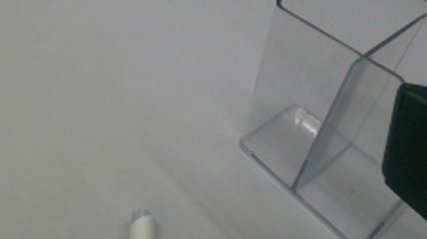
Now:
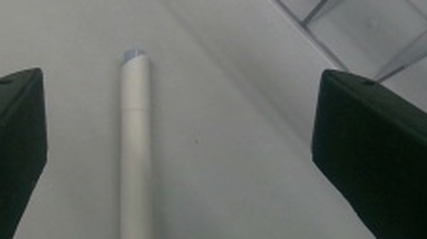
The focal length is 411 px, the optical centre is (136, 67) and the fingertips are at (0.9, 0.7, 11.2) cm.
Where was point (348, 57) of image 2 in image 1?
[338, 219]
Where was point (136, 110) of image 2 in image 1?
out of view
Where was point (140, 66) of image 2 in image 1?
[145, 226]
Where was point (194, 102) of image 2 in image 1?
out of view
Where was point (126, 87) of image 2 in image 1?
out of view
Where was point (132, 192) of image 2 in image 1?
out of view
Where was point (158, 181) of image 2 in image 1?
out of view
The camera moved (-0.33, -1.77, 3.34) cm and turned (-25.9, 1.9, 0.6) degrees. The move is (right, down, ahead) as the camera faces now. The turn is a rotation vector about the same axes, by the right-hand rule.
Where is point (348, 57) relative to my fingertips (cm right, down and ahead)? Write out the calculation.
Match in image 1: (338, 219)
Lens distortion: small
Corrected for the turn = (338, 219) rotated by (25.9, -1.9, -0.6) degrees = (311, 24)
Disparity in x = 311 - 348 = -37 px
Pixels from centre = 311 - 136 = 175 px
Depth = (focal length * move right - pixels from centre * move ahead) / disparity = (411 * (-0.33) - 175 * 3.34) / (-37) = (-135.63 - 584.5) / (-37) = -720.13 / (-37) = 19.5 cm
Right of the camera = (x - centre x) * depth / focal length = (348 - 136) * 19.5 / 411 = 10.1 cm
Down from the camera = (y - centre y) * depth / focal length = (57 - 67) * 19.5 / 411 = -0.5 cm
From the fingertips = (right, down, depth) - fingertips = (10.1, -0.5, 19.5) - (0.9, 0.7, 11.2) = (9.2, -1.2, 8.3) cm
Would the fingertips close on that exact spot? no
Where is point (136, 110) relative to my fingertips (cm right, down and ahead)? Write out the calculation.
Match in image 1: out of view, so can't triangulate
Estimated depth: about 17.4 cm
Right of the camera = (x - centre x) * depth / focal length = (136 - 136) * 17.4 / 411 = 0.0 cm
Down from the camera = (y - centre y) * depth / focal length = (110 - 67) * 17.4 / 411 = 1.8 cm
From the fingertips = (right, down, depth) - fingertips = (0.0, 1.8, 17.4) - (0.9, 0.7, 11.2) = (-0.9, 1.1, 6.2) cm
Would the fingertips close on that exact spot? no
